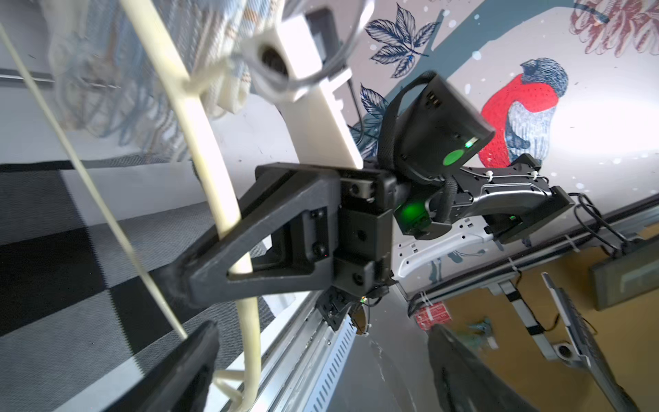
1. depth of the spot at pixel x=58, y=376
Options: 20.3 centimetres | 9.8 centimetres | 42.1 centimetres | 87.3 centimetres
20.3 centimetres
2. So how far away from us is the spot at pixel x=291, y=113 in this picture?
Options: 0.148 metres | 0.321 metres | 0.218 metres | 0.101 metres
0.148 metres
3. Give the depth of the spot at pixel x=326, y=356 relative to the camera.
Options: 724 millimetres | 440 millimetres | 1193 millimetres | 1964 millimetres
440 millimetres
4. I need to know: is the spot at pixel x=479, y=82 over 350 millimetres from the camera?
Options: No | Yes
Yes
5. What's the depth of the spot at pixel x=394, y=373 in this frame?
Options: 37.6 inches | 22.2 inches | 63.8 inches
22.2 inches
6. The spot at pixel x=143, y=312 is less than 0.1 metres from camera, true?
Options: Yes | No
No
